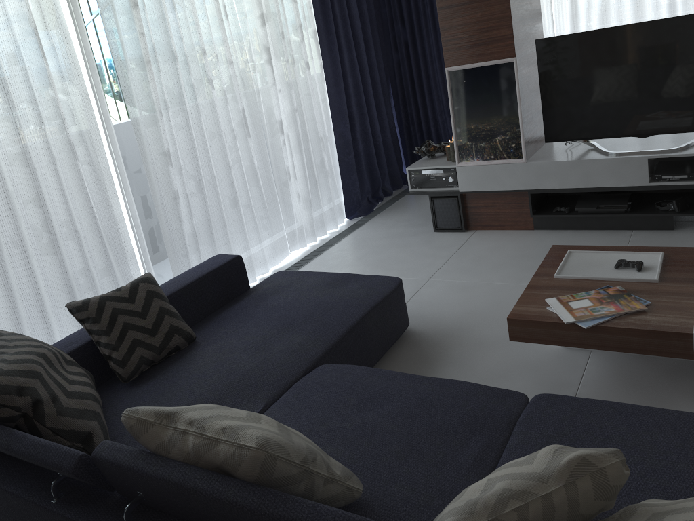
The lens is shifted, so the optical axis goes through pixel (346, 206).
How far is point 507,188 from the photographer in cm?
417

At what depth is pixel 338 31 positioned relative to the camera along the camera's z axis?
5.17 meters

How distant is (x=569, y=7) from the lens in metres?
5.07

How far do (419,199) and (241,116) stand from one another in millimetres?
2088

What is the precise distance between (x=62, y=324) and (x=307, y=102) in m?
2.54

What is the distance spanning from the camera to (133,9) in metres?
3.35

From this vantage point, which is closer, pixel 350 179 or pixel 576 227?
pixel 576 227

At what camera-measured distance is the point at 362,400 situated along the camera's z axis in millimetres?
2025

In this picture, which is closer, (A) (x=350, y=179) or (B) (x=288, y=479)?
(B) (x=288, y=479)

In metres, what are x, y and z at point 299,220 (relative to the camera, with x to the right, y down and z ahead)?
(-0.37, 0.10, 4.70)

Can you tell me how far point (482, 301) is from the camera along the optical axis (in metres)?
3.30

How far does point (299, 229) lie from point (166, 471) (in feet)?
11.0

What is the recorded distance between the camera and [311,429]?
75.1 inches

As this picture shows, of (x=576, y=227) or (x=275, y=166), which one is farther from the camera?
(x=275, y=166)

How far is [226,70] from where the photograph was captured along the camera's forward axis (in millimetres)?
4033

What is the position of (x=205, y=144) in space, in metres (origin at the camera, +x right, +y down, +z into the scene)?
(-0.91, -0.40, 3.85)

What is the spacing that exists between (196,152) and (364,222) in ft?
6.10

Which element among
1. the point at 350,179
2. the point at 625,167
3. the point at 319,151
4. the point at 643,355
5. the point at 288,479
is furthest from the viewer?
the point at 350,179

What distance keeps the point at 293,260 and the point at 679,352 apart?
115 inches

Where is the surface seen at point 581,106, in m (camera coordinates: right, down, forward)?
(1.55, -0.66, 3.96)

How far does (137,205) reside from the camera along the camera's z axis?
144 inches

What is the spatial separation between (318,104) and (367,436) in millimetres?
3515

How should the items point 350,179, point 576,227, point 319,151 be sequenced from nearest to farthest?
point 576,227
point 319,151
point 350,179
